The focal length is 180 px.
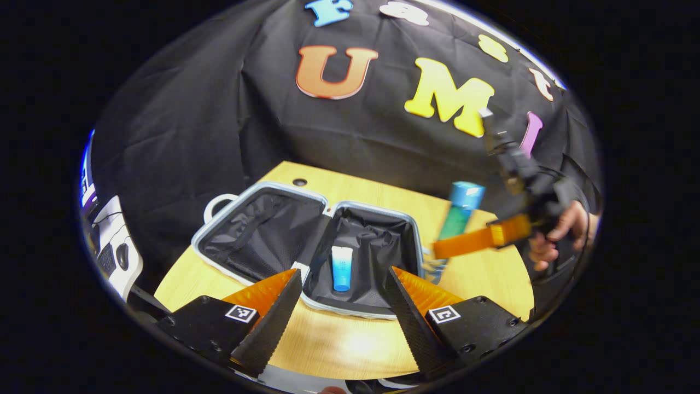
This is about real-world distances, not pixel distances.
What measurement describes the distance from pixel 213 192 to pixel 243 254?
58.1cm

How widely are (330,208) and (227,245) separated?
0.254 meters

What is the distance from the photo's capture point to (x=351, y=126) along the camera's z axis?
602mm

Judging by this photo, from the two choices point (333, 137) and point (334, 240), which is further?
point (333, 137)

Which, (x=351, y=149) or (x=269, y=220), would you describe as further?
(x=351, y=149)

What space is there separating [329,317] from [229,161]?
0.770 metres

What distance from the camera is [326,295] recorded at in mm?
277

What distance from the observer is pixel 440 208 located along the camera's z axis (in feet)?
2.127

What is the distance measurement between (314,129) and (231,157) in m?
0.401

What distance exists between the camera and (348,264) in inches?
13.46

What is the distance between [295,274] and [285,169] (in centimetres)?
64.1

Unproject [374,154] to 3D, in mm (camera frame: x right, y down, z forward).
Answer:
(103, -207, 657)

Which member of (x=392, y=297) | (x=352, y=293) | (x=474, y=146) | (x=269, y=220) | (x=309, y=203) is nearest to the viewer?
(x=392, y=297)

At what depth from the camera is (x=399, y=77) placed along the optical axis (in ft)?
1.470

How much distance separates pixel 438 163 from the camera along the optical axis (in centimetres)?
62.6

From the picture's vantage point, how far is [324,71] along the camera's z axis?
0.477 meters

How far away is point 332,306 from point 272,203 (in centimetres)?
32.2

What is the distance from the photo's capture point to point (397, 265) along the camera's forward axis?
36.4 centimetres

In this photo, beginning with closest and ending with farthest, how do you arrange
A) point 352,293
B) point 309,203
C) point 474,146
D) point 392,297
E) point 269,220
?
point 392,297 → point 352,293 → point 269,220 → point 309,203 → point 474,146

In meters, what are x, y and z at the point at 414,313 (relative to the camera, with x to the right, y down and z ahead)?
(0.037, 0.072, 0.074)

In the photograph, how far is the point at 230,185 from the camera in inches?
27.32

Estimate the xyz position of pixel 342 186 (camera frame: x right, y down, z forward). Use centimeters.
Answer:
(-2.2, -6.1, 64.9)

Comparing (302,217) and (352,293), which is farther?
(302,217)
